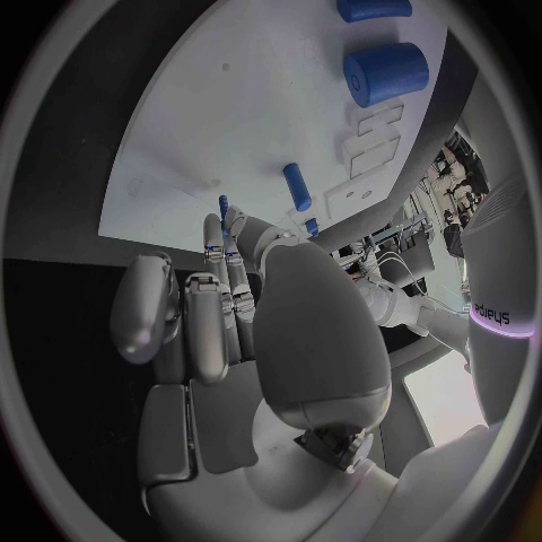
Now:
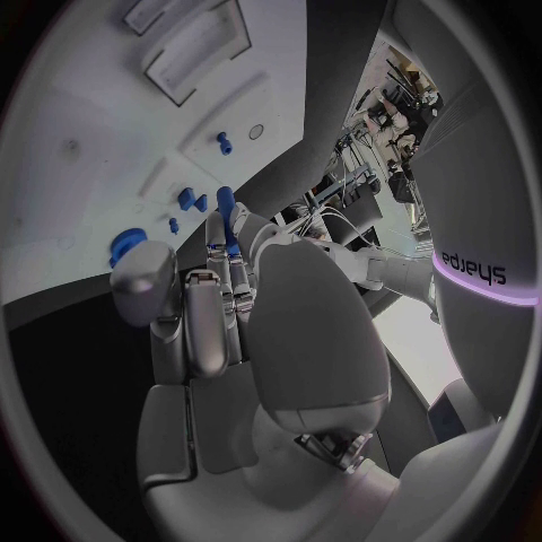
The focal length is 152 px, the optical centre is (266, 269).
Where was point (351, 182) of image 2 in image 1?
[408, 228]
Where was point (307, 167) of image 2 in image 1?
[381, 216]
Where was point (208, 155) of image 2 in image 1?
[336, 201]
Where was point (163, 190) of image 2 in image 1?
[300, 214]
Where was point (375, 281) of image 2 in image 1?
[423, 327]
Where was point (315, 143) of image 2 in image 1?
[392, 200]
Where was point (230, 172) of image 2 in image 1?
[339, 213]
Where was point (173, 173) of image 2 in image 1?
[313, 205]
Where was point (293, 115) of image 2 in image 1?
[387, 184]
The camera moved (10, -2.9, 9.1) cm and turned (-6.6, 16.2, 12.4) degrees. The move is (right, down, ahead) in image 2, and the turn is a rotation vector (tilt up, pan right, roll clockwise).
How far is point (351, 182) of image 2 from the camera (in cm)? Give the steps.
Same point in image 1: (408, 228)
Lens distortion: too large to triangulate
Depth ≈ 126.9 cm
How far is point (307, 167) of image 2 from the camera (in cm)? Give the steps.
Same point in image 1: (381, 216)
Lens distortion: too large to triangulate
Depth ≈ 40.8 cm
